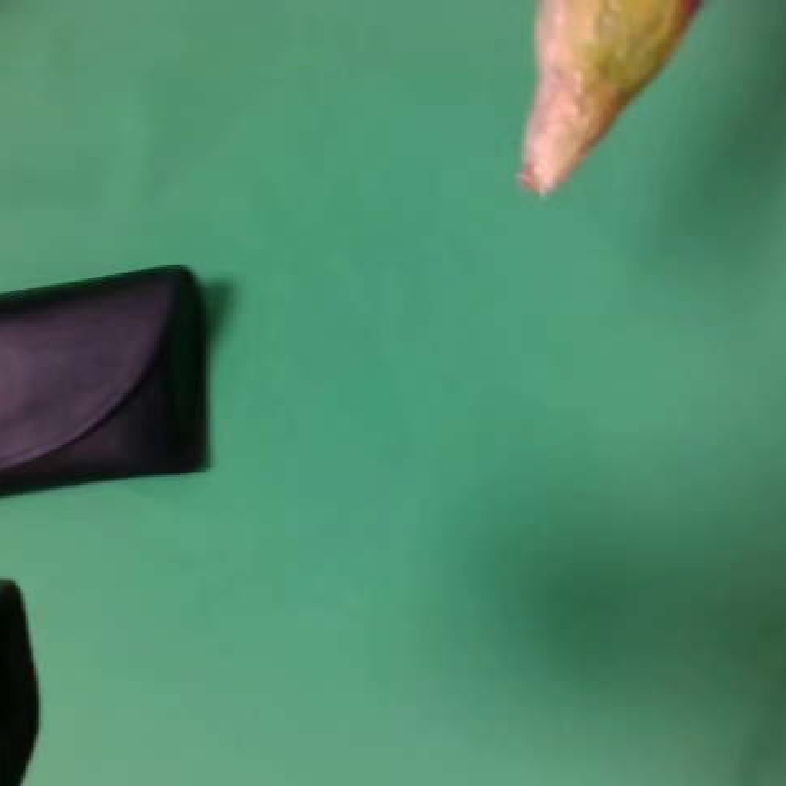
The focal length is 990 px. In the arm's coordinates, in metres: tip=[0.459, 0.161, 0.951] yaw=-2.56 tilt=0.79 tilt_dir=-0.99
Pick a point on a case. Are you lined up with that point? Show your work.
Case: pixel (28, 393)
Spot straight below the gripper: (413, 731)
Gap right in the image: about -0.096 m
Gap up in the image: about 0.079 m
Image right, in the arm's axes = (cos(yaw), sin(yaw)) = (cos(-2.56), sin(-2.56)) = (-0.836, -0.549)
Image up, in the arm's axes = (-sin(yaw), cos(yaw)) = (0.549, -0.836)
Move = gap right * image right + gap up * image up = -0.096 * (-0.836, -0.549) + 0.079 * (0.549, -0.836) = (0.124, -0.013) m
Target = tip + move = (0.459, 0.161) + (0.124, -0.013) = (0.583, 0.148) m
Distance to move = sqrt(0.124^2 + (-0.013)^2) = 0.125 m
Lined up (within 0.02 m)? 0.125 >= 0.02, so no
